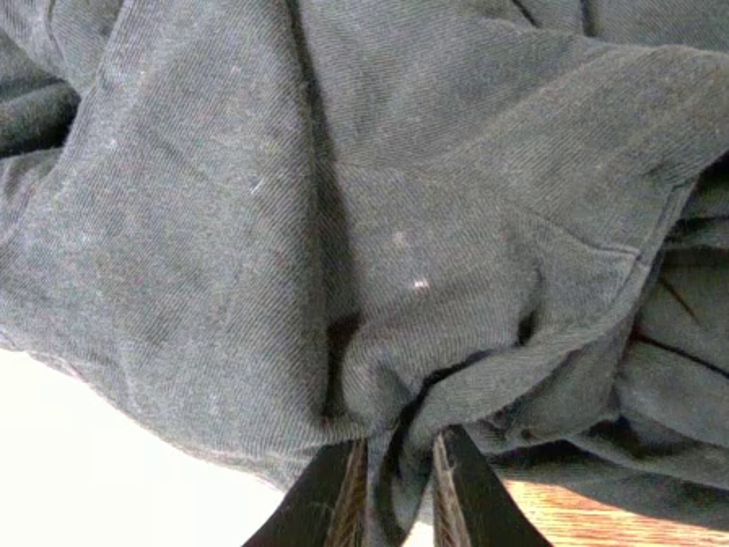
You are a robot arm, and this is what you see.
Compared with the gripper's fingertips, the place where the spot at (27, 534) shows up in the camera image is lower.
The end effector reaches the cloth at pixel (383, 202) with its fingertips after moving 0.3 centimeters left, 3.8 centimeters up and 2.2 centimeters forward.
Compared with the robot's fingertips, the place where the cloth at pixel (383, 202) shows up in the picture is higher.
